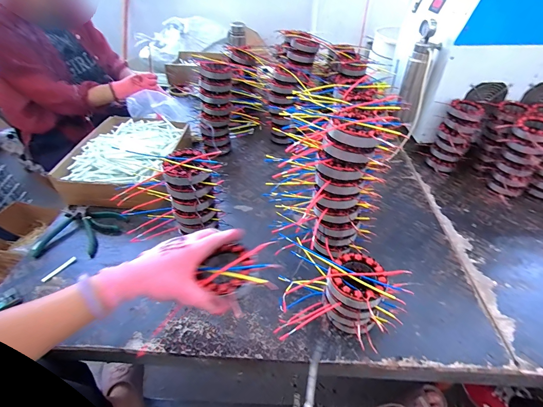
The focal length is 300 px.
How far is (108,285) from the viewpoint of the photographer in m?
0.336

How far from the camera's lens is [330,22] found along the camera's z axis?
148.2cm

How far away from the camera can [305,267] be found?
62.1 cm

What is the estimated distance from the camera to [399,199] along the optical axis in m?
0.779

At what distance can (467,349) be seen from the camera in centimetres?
49.0

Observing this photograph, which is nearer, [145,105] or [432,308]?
[432,308]

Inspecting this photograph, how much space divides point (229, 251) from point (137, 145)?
1.747 feet

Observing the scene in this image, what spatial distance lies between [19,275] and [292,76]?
817 mm

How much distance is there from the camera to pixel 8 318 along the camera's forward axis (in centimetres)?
30.6

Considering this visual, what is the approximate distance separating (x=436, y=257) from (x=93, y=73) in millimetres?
1310

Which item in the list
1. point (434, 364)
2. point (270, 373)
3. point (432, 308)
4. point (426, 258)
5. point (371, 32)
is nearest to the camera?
point (434, 364)

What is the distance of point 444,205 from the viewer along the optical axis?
0.750m

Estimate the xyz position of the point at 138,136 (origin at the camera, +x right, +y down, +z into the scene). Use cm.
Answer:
(-38.5, -19.4, 85.6)

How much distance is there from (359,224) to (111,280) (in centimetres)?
43.8

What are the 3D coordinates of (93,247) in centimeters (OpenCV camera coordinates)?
(-39.1, 9.7, 65.1)

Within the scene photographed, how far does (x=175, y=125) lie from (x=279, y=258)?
0.575 metres

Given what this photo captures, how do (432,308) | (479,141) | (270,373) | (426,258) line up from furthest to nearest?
1. (270,373)
2. (479,141)
3. (426,258)
4. (432,308)

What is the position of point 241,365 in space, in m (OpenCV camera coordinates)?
(-0.102, 0.550, 1.003)

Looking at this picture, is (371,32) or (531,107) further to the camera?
(371,32)

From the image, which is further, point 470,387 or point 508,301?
point 470,387

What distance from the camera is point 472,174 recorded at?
874mm

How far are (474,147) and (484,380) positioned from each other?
64.5 cm

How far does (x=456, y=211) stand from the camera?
0.734m
